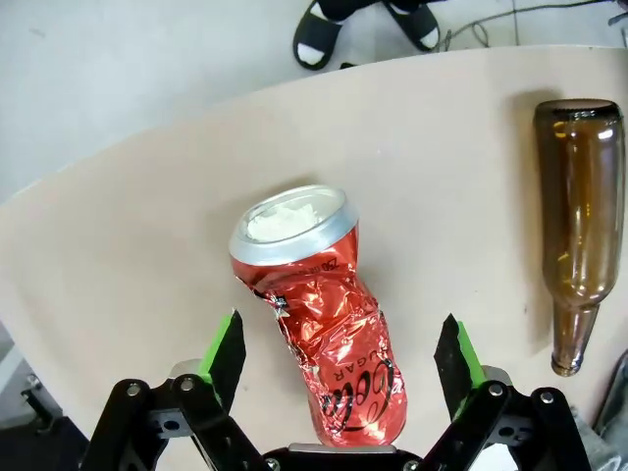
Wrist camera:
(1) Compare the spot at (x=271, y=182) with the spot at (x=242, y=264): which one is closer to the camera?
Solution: I'd say the spot at (x=242, y=264).
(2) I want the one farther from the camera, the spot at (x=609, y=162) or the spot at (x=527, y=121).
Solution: Farther: the spot at (x=527, y=121)
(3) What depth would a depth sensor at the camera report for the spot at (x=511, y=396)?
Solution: Maybe 9.5 cm.
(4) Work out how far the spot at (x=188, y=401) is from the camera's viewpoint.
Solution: It's about 9.4 cm away.
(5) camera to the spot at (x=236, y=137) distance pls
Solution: Close to 14.7 cm.
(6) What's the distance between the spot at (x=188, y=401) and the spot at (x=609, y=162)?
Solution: Close to 20.3 cm.
